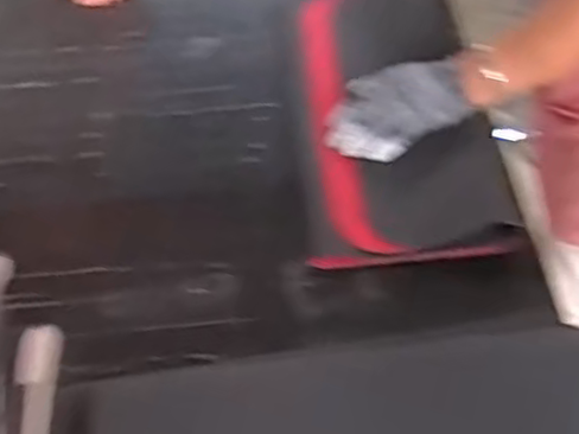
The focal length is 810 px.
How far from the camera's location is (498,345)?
0.691 meters

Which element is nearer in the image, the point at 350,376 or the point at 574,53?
the point at 350,376

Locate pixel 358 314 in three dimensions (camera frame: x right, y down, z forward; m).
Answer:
(0.064, 0.090, 0.752)

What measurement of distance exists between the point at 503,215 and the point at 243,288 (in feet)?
0.896

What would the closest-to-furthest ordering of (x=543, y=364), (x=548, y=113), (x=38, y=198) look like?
(x=543, y=364) < (x=38, y=198) < (x=548, y=113)

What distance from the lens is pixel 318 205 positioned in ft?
2.777

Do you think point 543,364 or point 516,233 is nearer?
point 543,364

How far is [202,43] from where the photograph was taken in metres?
1.082

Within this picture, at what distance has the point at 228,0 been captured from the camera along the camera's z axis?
114.9 centimetres

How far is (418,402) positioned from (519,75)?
1.305ft

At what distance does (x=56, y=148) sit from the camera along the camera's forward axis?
98.1cm

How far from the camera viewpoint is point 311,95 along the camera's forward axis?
96.1 cm

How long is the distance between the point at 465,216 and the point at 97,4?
0.650m

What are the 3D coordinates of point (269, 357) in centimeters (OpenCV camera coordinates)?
(-1.7, 12.6, 74.1)

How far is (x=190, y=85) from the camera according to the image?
101.4 cm

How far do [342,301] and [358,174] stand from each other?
0.553 feet

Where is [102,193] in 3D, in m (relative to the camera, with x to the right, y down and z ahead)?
(-0.213, -0.027, 0.947)

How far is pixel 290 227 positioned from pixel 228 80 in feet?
0.936

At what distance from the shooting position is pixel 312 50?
1.050m

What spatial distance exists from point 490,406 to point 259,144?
1.326 ft

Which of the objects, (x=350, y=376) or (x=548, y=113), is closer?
(x=350, y=376)

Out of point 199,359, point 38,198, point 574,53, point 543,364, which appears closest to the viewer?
point 543,364

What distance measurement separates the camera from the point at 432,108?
0.912 meters
